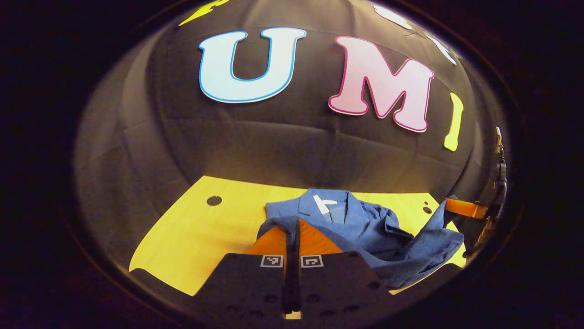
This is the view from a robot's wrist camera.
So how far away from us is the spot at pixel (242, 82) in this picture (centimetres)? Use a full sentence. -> The estimated depth of the spot at pixel (242, 82) from the camera is 33.1 centimetres.
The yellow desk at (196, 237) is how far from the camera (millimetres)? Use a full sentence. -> From the lens, the yellow desk at (196, 237) is about 294 millimetres away.
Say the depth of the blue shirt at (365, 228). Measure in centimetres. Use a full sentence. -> From the lens, the blue shirt at (365, 228) is about 33.6 centimetres away.
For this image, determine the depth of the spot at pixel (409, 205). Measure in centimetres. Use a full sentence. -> Along the camera's viewing axis, the spot at pixel (409, 205) is 44.7 centimetres out.
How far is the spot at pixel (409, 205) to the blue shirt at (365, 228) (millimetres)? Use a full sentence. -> The straight-line distance between the spot at pixel (409, 205) and the blue shirt at (365, 228) is 319 millimetres.
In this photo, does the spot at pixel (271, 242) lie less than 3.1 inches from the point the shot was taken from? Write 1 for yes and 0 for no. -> 0
